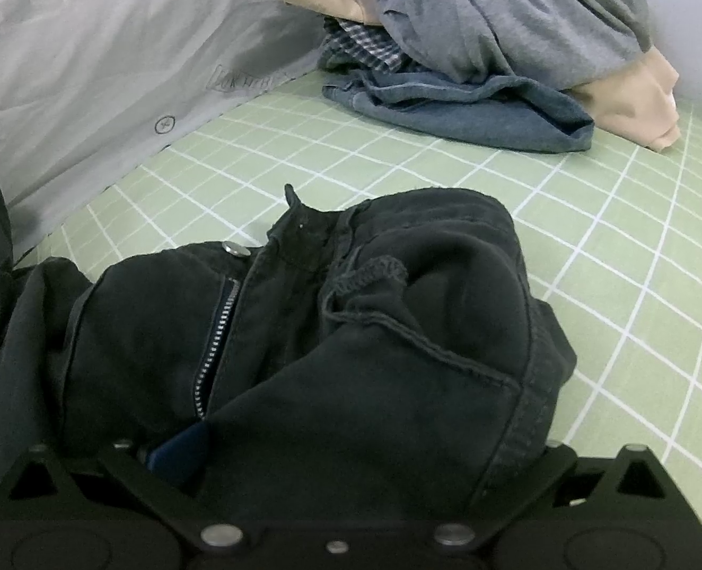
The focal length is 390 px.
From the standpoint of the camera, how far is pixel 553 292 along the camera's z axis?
18.7 centimetres

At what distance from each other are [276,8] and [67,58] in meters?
0.268

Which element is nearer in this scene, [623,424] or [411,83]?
[623,424]

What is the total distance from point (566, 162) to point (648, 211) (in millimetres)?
74

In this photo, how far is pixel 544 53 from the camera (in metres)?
0.233

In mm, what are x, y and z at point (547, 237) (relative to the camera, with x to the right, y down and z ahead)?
(116, -30, 213)

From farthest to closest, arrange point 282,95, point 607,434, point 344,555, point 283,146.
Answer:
1. point 282,95
2. point 283,146
3. point 607,434
4. point 344,555

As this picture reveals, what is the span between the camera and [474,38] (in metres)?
0.245

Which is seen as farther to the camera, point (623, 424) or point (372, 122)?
point (372, 122)

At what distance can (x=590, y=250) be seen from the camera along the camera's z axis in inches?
7.93

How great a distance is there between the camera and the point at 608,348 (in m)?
0.159

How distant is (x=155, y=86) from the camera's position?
372mm

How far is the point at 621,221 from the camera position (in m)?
0.214

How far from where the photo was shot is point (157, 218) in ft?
0.989

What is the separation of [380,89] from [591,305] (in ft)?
0.813

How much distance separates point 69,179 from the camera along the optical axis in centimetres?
35.4

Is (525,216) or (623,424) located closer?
(623,424)

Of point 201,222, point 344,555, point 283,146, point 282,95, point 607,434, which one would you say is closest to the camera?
point 344,555

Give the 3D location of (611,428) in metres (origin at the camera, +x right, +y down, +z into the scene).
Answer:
(0.112, 0.057, 0.134)

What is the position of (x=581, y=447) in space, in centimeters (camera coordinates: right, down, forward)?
(9.6, 6.3, 13.2)

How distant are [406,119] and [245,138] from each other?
16.1 cm

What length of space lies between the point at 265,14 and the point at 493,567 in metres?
0.555

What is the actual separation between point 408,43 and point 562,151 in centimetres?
15.0
